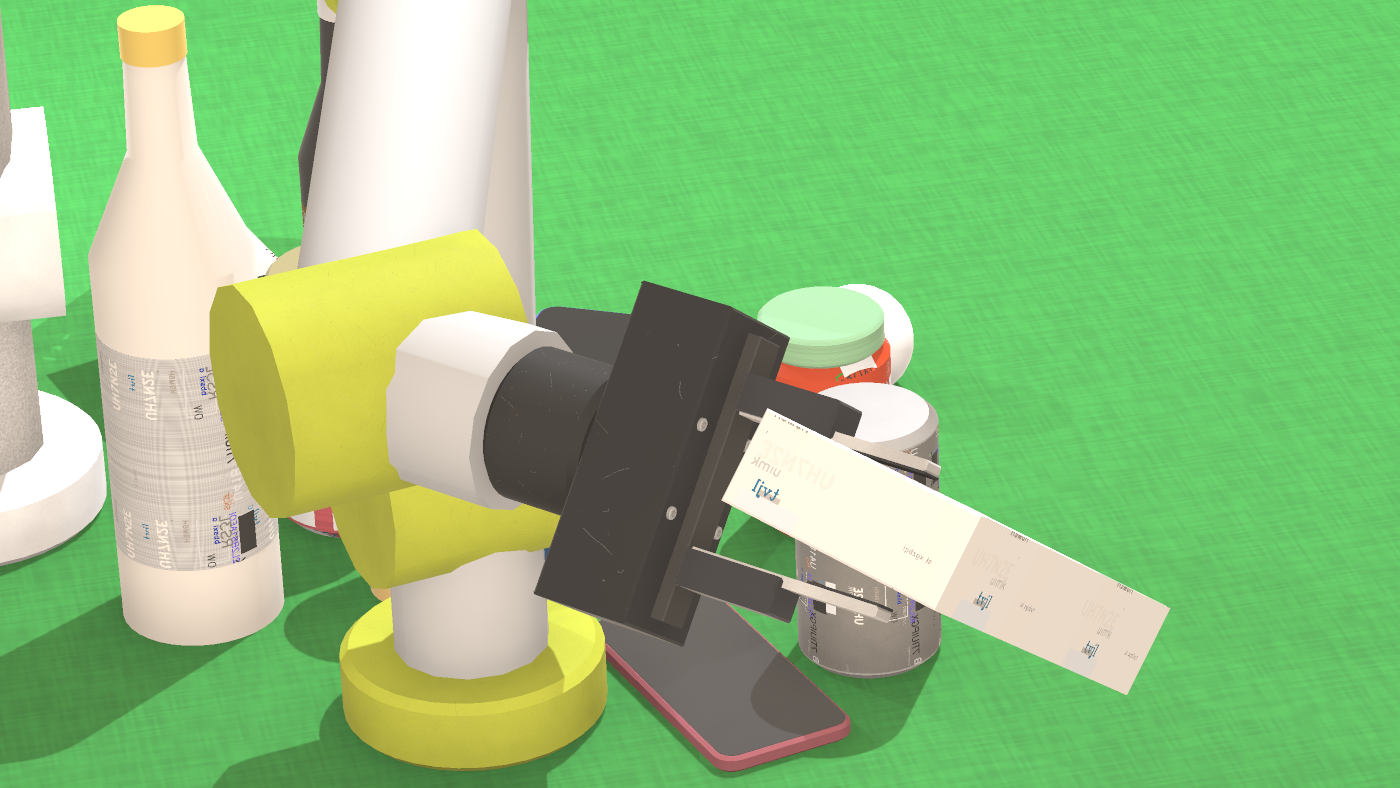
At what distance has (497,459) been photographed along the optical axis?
1.91 metres

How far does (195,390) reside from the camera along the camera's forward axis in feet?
7.72

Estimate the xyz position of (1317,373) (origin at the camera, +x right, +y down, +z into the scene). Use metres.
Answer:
(0.311, -0.010, 2.618)

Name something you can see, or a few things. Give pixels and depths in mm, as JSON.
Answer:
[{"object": "phone", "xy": [727, 689], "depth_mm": 2348}, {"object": "box", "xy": [944, 553], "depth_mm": 1752}]

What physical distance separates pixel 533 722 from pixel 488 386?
41.8 centimetres

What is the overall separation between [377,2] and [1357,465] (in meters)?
0.67

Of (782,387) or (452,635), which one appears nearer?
(782,387)

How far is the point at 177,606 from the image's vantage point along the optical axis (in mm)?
2407

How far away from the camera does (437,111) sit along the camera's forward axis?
202.5cm

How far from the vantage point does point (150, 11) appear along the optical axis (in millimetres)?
2316

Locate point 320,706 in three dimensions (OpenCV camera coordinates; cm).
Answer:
(-17.3, 14.2, 236.3)

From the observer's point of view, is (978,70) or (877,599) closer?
(877,599)

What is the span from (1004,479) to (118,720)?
18.10 inches

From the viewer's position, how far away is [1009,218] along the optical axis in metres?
2.79

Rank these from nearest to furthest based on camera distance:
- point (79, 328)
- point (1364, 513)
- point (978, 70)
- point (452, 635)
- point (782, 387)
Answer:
point (782, 387) → point (452, 635) → point (1364, 513) → point (79, 328) → point (978, 70)

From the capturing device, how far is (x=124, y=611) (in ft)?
8.00

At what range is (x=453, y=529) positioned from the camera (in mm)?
2259

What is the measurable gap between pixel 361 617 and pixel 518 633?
0.09 meters
